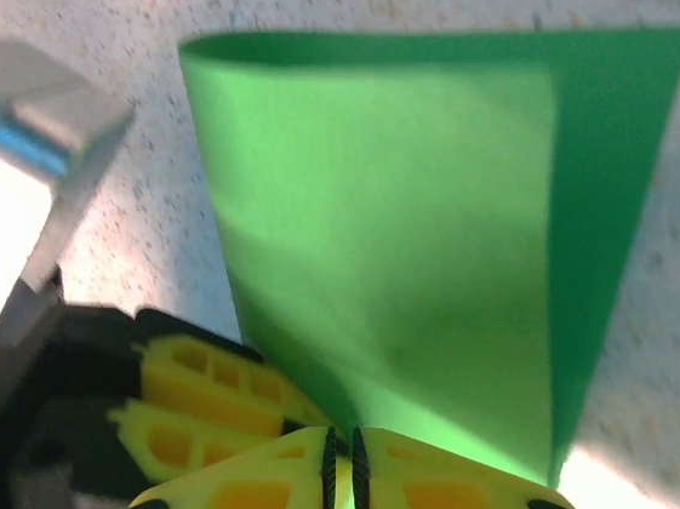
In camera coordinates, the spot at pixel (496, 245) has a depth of 4in.
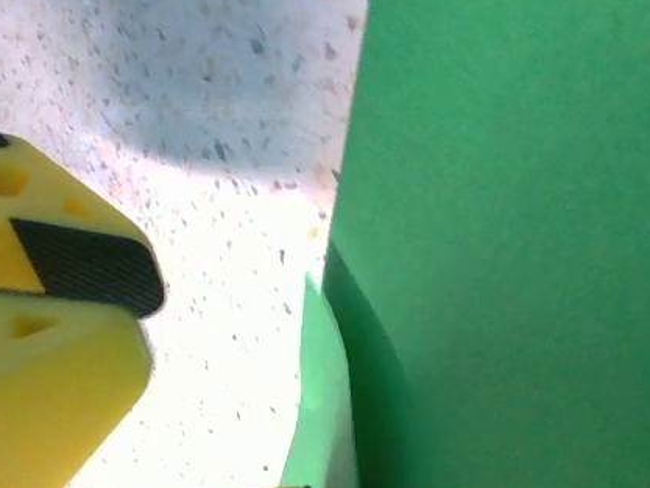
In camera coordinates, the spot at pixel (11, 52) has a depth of 9in.
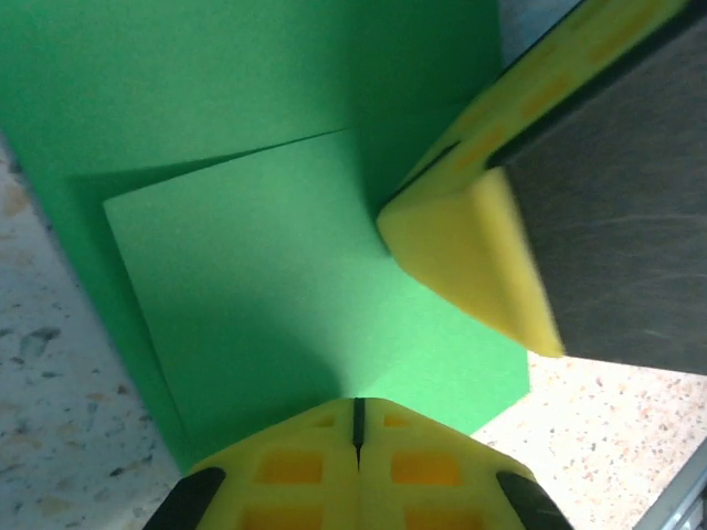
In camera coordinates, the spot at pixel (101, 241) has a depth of 3in.
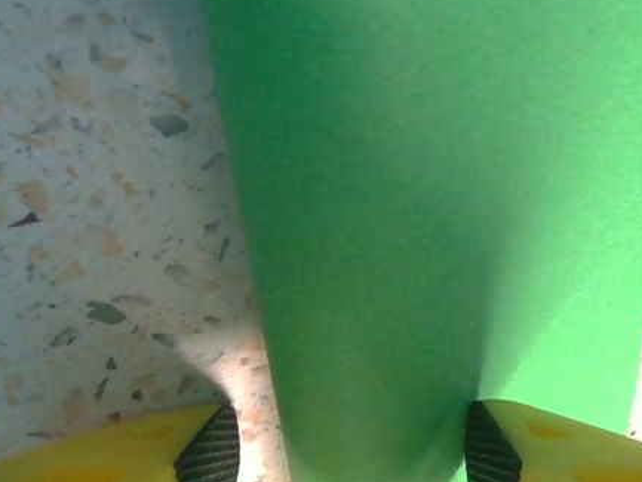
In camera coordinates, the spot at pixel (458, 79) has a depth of 3in.
